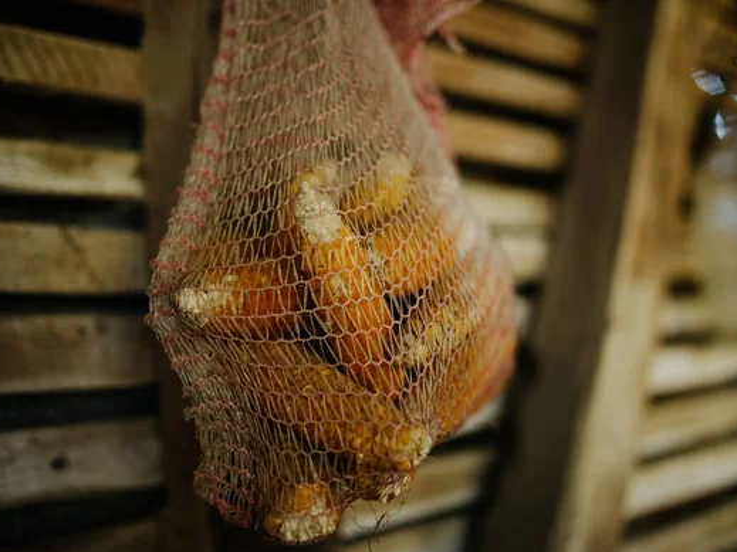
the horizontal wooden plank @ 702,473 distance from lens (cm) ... 97.5
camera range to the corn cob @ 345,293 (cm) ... 36.4
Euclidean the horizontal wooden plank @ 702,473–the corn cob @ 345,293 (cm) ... 86.4
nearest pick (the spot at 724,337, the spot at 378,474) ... spot at 378,474
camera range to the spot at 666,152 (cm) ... 71.6
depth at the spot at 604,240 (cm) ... 71.7
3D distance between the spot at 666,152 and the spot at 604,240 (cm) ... 12.6
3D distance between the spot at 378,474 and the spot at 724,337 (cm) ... 77.4
